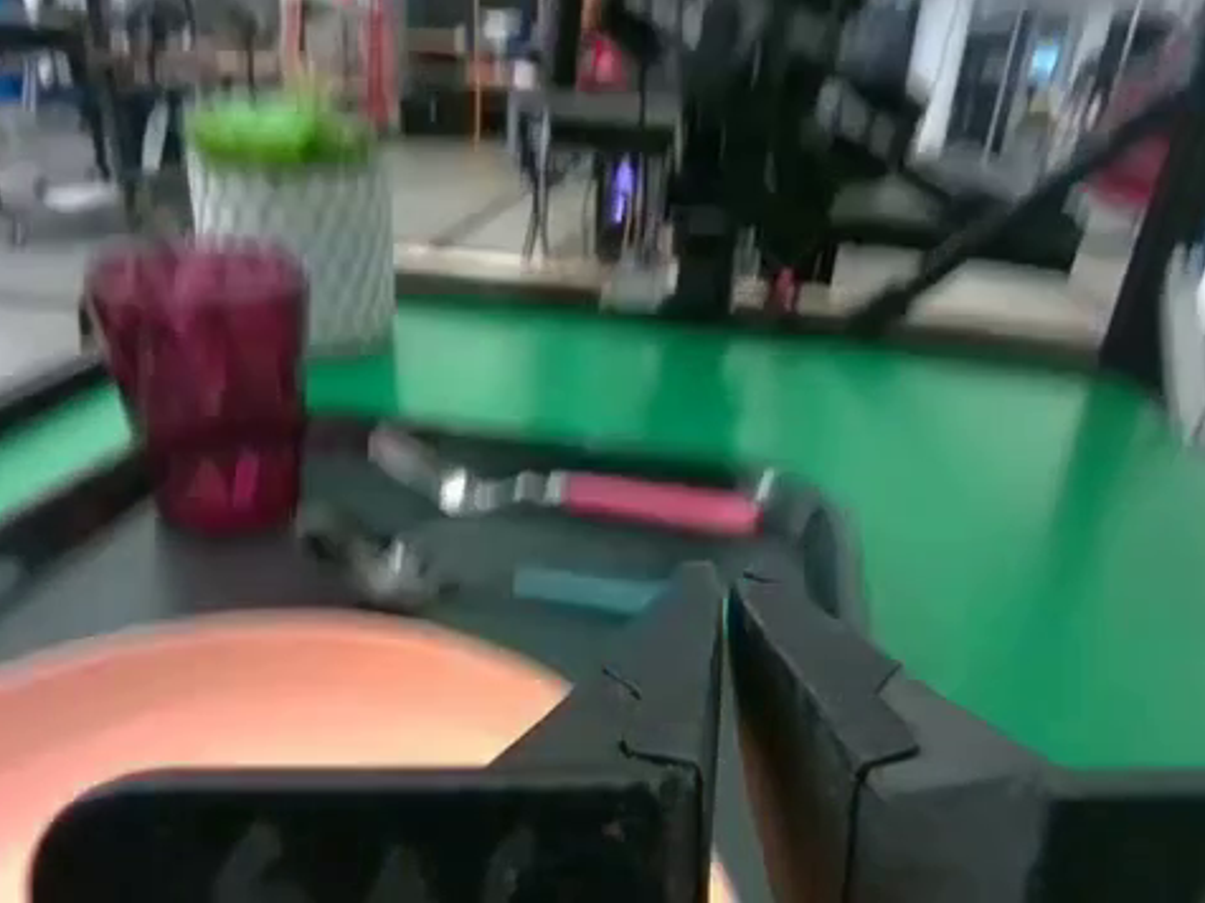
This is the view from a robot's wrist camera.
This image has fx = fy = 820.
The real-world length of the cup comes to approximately 144mm.
